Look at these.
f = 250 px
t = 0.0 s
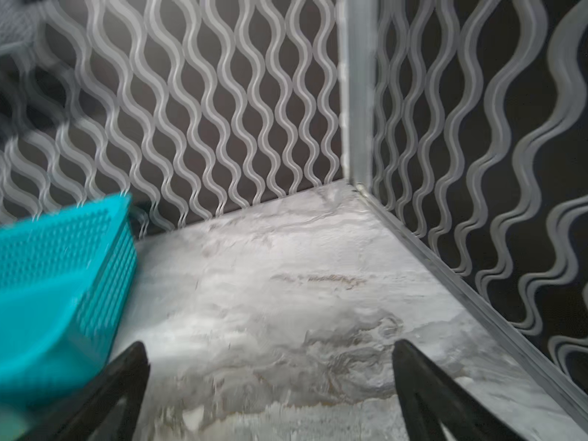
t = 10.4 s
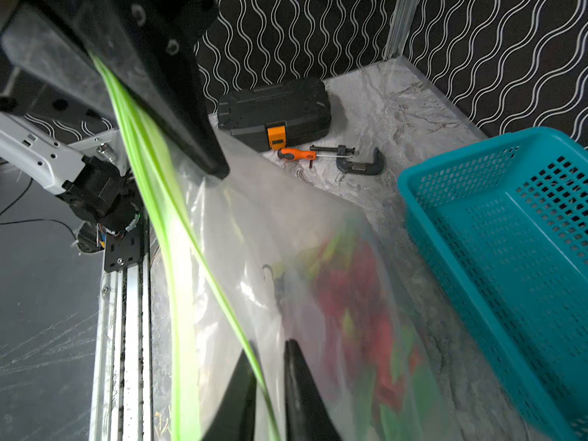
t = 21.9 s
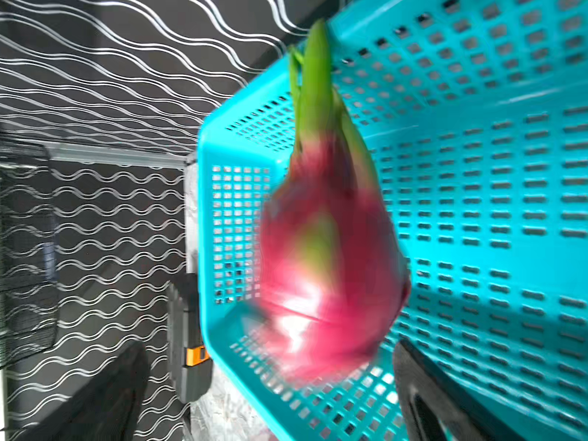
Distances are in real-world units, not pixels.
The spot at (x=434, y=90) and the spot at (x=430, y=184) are 2.5 inches apart.
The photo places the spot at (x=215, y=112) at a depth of 10.1 inches.
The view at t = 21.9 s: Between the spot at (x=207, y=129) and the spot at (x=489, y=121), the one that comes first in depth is the spot at (x=489, y=121).
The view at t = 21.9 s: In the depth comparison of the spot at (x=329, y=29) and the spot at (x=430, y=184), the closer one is the spot at (x=329, y=29).
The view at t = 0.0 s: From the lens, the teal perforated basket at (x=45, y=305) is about 14.2 inches away.
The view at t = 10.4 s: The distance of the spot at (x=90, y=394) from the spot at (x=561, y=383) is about 25.7 inches.
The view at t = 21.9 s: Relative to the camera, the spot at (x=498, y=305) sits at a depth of 6.9 inches.
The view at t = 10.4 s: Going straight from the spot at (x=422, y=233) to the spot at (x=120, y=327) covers 19.8 inches.
